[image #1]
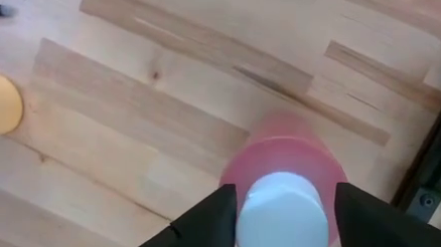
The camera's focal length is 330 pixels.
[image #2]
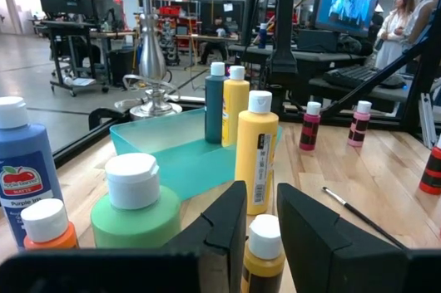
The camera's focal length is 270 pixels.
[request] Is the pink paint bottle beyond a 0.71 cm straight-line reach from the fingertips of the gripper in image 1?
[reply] yes
